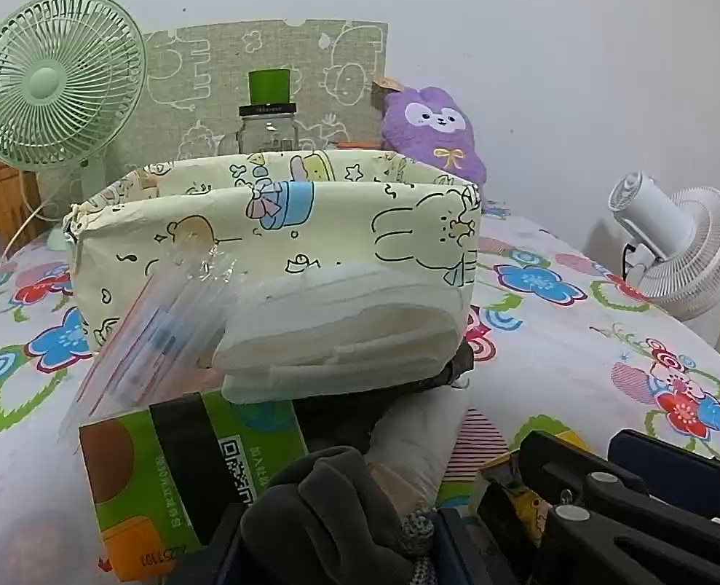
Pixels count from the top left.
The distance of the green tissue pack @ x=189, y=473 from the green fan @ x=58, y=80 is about 45 cm.
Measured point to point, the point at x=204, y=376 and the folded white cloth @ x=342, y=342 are 6 cm apart.
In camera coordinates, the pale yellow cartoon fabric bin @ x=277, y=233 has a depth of 19 cm.
